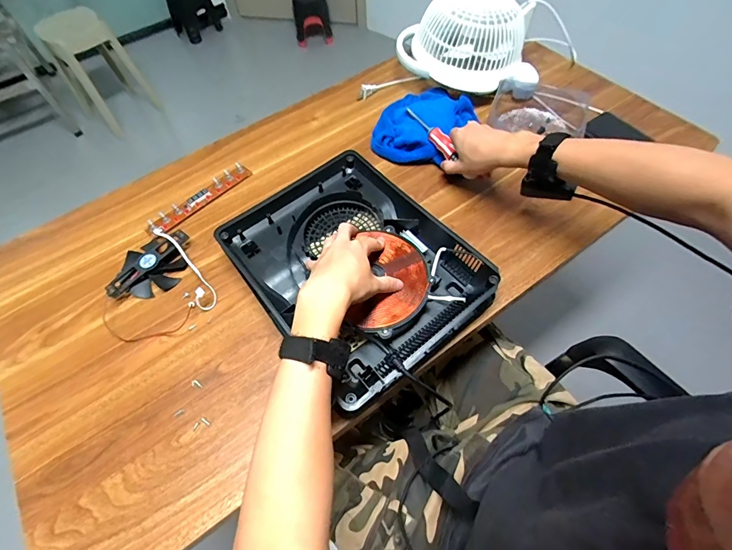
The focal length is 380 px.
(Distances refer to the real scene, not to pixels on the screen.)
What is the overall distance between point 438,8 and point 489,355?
67.9 centimetres

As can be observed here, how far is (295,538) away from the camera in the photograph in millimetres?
279

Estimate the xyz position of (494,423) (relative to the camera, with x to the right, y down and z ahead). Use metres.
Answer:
(0.210, 0.242, 0.625)

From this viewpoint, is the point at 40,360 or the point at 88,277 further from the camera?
the point at 88,277

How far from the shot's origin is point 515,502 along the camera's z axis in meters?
0.406

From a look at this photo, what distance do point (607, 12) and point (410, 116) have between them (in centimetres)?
41.3

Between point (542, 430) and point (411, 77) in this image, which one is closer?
point (542, 430)

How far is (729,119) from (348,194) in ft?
2.782

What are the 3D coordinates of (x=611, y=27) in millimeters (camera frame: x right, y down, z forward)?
(497, -500, 778)

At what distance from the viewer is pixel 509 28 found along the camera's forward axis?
714 mm

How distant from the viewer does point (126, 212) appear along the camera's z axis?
2.228 feet

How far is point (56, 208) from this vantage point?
79.80 inches

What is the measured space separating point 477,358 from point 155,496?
52.0 centimetres

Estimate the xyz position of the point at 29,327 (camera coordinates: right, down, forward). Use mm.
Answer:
(-512, 79, 565)

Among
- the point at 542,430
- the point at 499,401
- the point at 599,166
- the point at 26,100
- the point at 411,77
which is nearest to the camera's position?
the point at 599,166

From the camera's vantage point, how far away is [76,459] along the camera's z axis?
18.50 inches

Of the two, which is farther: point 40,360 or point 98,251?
point 98,251

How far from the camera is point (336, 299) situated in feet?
1.272

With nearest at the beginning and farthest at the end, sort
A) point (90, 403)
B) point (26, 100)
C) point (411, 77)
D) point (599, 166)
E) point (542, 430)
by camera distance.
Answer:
1. point (599, 166)
2. point (90, 403)
3. point (542, 430)
4. point (411, 77)
5. point (26, 100)

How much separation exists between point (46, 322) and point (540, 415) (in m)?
0.774

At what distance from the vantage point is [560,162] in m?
0.481

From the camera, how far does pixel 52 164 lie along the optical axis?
77.83 inches

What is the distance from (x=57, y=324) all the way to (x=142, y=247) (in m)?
0.166
